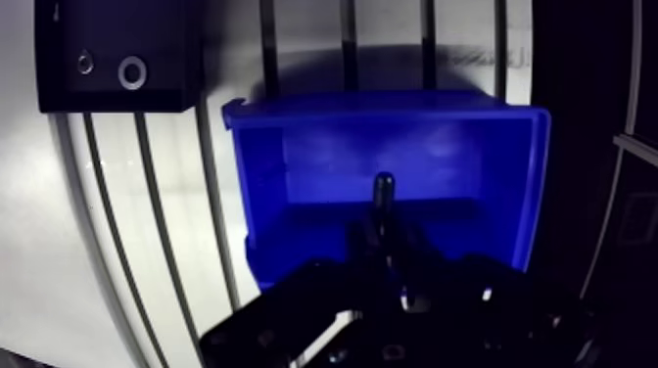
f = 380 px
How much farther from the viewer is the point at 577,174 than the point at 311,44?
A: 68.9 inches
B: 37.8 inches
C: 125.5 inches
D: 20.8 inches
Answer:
B
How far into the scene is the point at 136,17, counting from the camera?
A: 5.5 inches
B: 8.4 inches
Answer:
B
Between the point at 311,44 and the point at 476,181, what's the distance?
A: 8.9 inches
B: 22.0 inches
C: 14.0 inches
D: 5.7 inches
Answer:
D
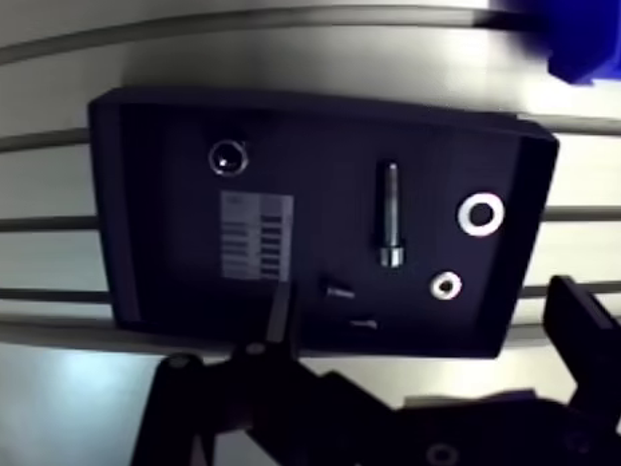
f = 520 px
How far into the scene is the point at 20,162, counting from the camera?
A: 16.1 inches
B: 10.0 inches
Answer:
B
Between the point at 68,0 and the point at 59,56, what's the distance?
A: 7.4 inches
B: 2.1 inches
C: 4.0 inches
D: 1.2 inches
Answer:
D
